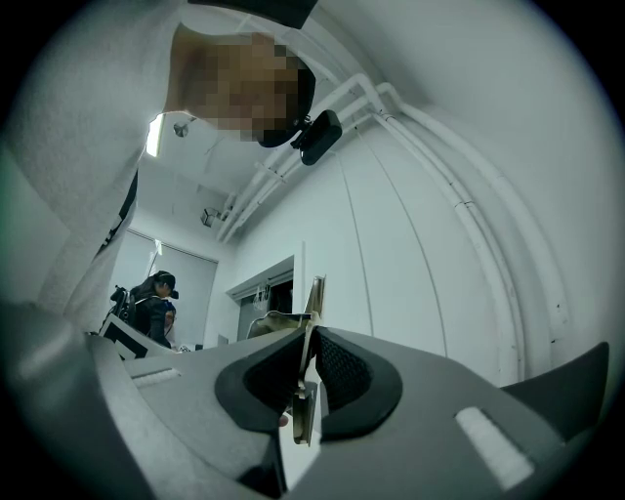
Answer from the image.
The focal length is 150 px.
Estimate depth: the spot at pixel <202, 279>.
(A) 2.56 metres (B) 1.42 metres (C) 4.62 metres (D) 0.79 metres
(A) 2.56 metres

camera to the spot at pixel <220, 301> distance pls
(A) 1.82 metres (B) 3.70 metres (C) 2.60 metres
(C) 2.60 metres

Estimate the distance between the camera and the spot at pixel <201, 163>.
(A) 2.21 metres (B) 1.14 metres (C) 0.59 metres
(A) 2.21 metres

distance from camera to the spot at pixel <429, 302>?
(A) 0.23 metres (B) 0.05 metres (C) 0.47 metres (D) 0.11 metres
(C) 0.47 metres

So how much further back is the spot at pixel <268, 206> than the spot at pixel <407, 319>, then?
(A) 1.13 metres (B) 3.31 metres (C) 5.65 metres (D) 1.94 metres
(D) 1.94 metres

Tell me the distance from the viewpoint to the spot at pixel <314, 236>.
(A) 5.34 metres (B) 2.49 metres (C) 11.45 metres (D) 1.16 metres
(D) 1.16 metres

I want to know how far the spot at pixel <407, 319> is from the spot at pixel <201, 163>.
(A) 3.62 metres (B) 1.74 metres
(A) 3.62 metres

